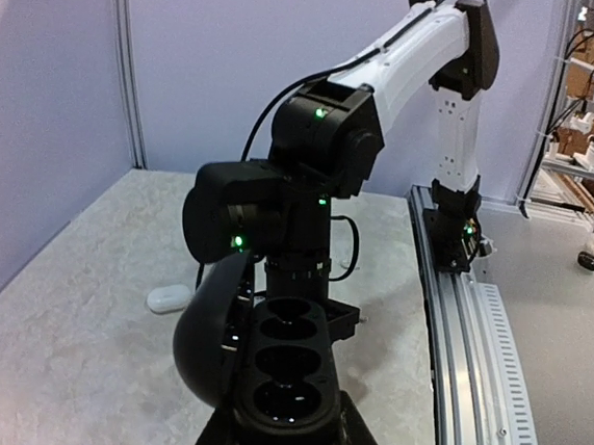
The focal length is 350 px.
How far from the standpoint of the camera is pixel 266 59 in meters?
0.734

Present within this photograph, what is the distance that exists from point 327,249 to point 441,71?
0.290 meters

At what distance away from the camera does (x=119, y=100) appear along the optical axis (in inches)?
31.40

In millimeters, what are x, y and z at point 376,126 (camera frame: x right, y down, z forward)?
(61, -74, 263)

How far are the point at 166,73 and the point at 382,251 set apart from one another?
65.6 cm

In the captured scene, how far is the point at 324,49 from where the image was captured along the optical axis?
70.0cm

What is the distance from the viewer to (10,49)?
42.9 centimetres

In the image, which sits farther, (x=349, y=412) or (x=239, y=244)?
(x=239, y=244)

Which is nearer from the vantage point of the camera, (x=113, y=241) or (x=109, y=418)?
(x=109, y=418)

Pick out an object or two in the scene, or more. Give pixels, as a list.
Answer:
- case (289, 380)

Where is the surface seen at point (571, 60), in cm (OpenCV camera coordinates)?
(61.4, -35.9, 57.0)

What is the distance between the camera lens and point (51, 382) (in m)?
0.353

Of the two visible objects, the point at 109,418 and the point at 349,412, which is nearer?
the point at 349,412

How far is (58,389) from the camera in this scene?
1.138 feet

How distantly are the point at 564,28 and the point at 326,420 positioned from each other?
877 millimetres

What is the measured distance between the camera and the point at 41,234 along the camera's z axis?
59.3 cm

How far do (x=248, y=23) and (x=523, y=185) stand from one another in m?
0.757

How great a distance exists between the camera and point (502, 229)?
0.700 m
